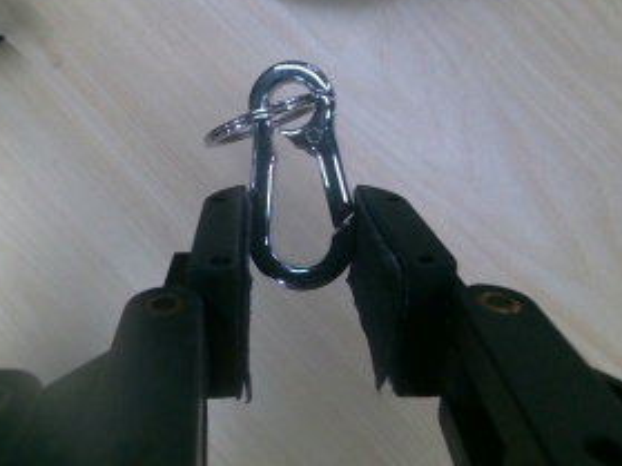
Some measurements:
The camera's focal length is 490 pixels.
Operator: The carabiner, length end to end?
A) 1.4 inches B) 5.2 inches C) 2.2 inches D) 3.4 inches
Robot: C) 2.2 inches
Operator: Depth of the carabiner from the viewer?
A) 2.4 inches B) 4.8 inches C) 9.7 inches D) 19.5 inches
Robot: B) 4.8 inches
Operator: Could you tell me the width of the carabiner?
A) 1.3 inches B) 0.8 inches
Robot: B) 0.8 inches
